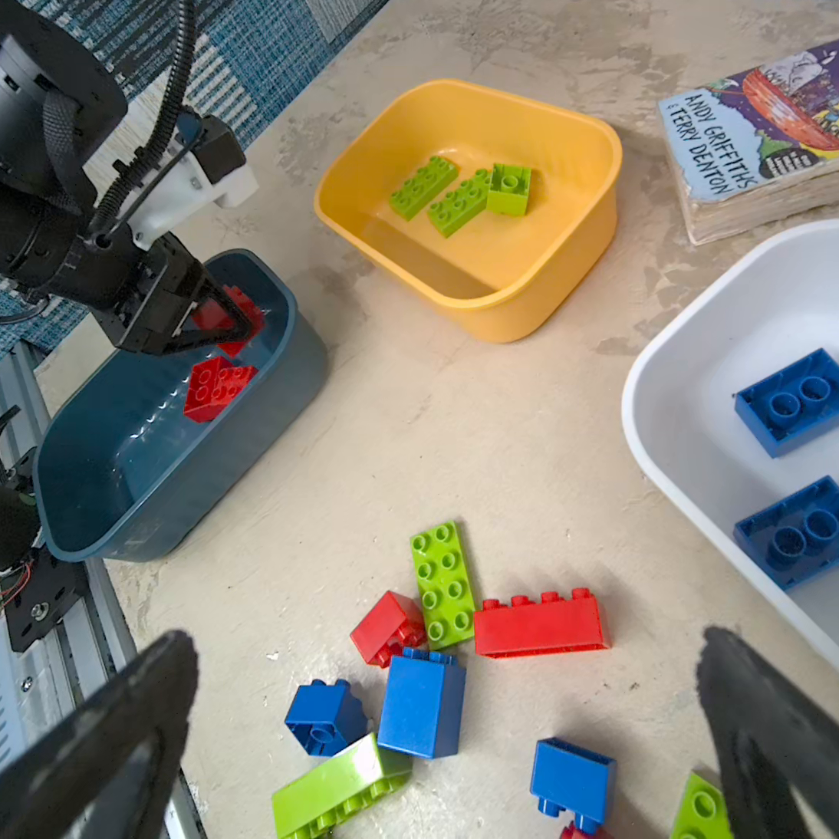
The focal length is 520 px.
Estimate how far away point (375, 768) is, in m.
0.265
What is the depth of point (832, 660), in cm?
18.6
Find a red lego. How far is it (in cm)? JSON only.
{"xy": [556, 626], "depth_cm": 25.8}
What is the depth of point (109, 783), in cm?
7.3
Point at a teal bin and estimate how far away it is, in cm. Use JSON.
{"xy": [136, 469], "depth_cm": 47.6}
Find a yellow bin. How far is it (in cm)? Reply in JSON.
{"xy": [484, 118], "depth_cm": 45.2}
